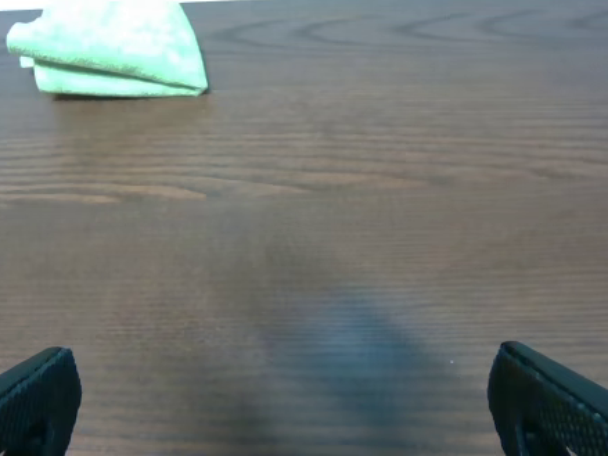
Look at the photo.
hand-cam up/down offset from the tool axis to the green cloth at (114,49)	up by 2.6cm
the green cloth at (114,49) ahead of fingertips along the approach axis	32.7cm
